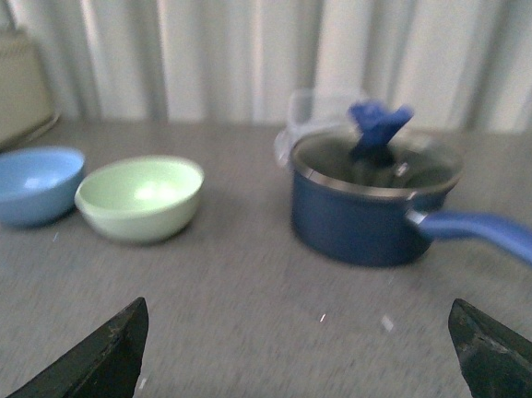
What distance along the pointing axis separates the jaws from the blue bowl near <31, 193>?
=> 0.277 metres
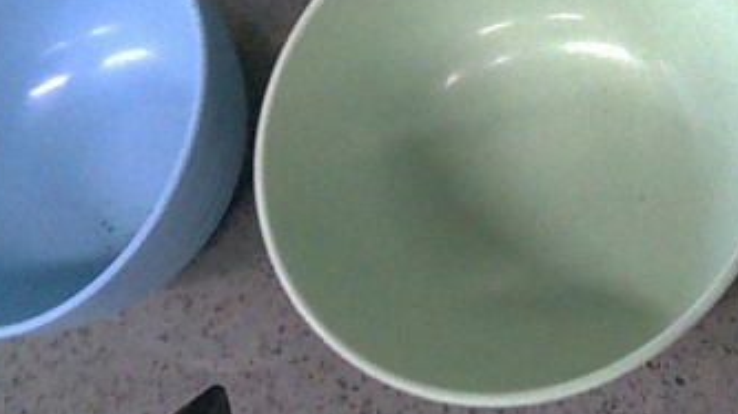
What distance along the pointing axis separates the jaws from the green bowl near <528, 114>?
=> 0.168 metres
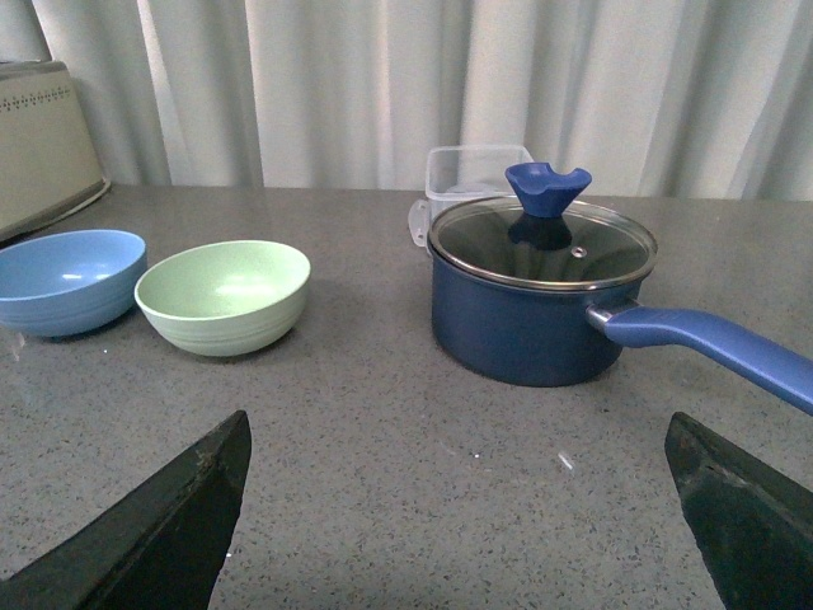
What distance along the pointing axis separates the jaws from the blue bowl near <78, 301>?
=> 0.267 metres
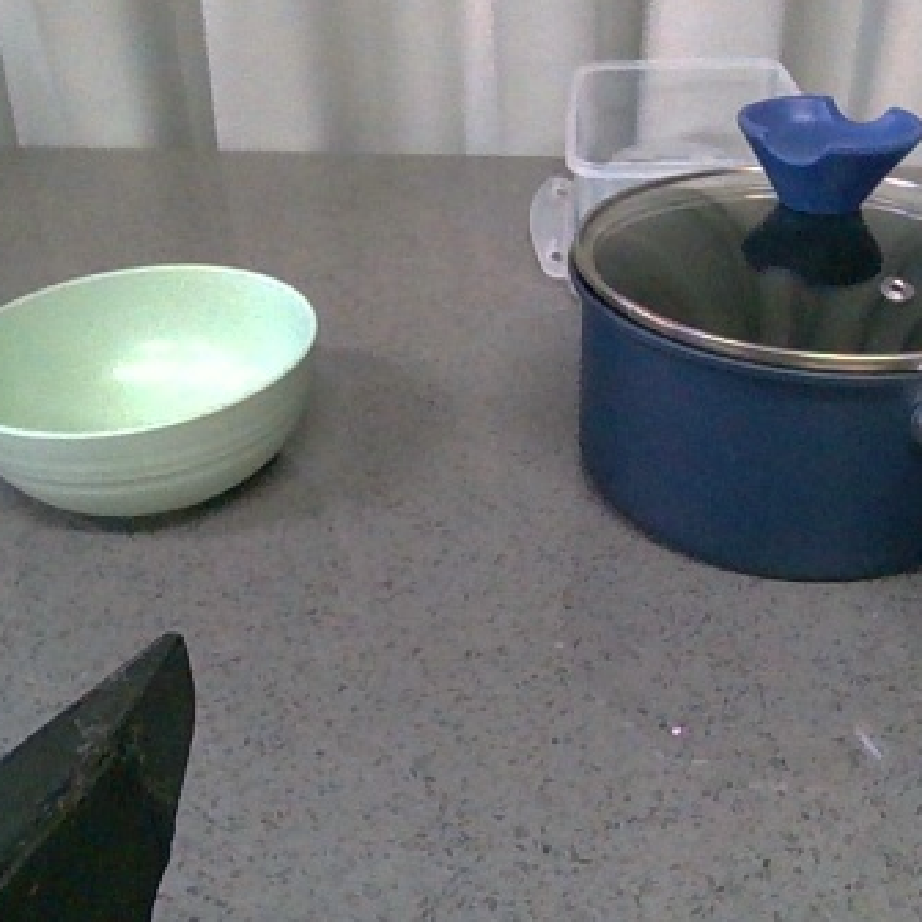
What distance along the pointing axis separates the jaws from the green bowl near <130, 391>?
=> 0.323 metres
